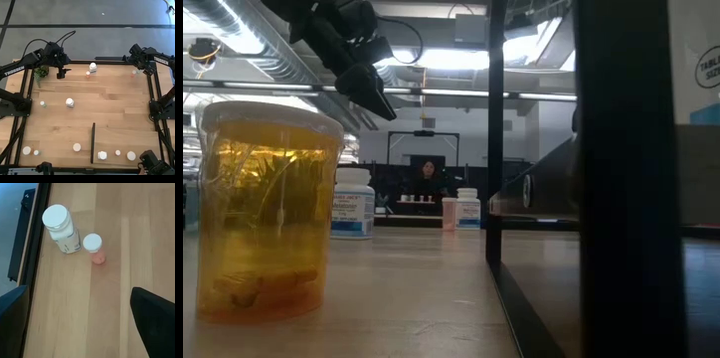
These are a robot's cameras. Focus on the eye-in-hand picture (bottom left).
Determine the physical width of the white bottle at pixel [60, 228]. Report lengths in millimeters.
around 39 millimeters

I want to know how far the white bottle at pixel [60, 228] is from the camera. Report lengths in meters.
around 0.291 meters

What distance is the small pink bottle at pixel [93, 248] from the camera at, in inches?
around 10.9 inches

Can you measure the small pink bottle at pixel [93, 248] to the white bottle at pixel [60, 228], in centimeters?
around 5.6 centimeters

